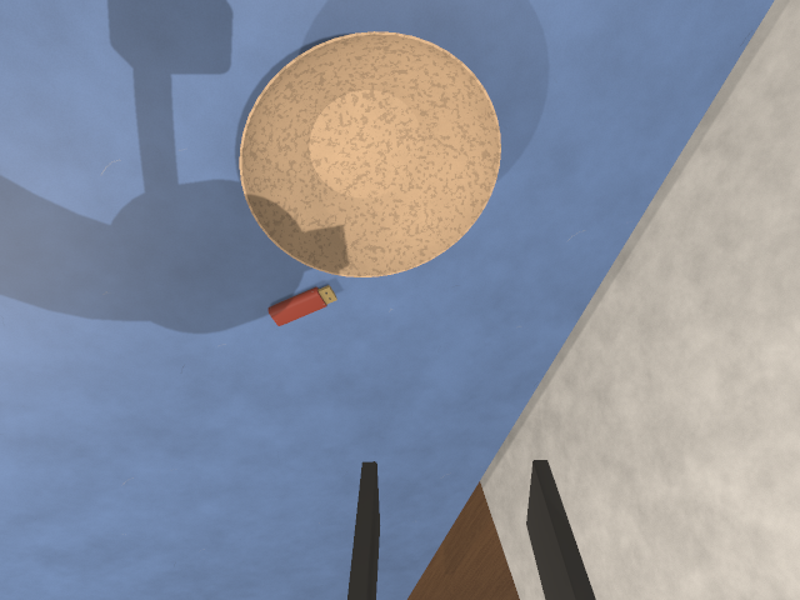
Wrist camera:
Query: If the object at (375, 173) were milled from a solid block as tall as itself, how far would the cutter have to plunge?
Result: 3.5 centimeters.
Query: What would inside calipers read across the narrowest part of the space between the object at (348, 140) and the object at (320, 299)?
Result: 4.6 centimeters.
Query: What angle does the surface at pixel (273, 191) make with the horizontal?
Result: 42°.
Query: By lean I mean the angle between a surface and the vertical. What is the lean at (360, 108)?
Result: 90°.
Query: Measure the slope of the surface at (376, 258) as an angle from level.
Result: 47°.
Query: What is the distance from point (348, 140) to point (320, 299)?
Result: 12.2 centimeters.
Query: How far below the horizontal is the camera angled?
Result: 49°.
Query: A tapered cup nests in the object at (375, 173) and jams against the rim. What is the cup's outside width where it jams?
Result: 14.8 centimeters.
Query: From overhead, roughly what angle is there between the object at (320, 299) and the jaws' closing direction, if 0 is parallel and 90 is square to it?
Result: 19°.
